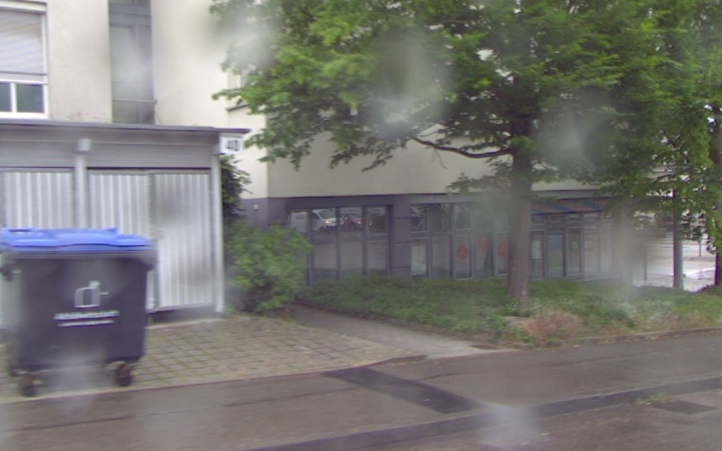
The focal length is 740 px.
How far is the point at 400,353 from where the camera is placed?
8020 mm

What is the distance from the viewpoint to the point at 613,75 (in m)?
10.9

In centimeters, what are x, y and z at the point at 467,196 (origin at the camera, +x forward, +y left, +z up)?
(1725, -238, 65)

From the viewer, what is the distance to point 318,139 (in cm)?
1435

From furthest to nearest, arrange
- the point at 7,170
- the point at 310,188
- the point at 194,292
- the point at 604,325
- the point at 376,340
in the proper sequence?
the point at 310,188 > the point at 604,325 > the point at 194,292 > the point at 376,340 > the point at 7,170

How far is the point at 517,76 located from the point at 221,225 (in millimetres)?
4884

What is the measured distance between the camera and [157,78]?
673 inches

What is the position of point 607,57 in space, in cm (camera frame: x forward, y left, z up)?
(1085, -343, 228)

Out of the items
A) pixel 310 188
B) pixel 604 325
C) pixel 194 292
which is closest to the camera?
pixel 194 292

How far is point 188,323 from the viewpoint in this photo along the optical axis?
872 centimetres

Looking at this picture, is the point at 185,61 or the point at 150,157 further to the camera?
the point at 185,61

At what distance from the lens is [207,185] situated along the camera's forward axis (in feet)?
29.8

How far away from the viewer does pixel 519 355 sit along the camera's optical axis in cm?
837

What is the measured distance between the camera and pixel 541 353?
8644 millimetres

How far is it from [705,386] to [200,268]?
5.67 meters

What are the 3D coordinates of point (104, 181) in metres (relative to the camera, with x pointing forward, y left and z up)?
(8.24, 2.97, 0.49)

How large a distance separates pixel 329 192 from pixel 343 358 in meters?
7.28

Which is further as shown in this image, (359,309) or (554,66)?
(359,309)

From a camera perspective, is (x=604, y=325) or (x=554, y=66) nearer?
(x=554, y=66)

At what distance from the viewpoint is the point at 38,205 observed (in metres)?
7.76

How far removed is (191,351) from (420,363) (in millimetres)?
2351

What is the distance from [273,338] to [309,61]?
10.0ft

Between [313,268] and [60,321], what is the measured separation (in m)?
7.84
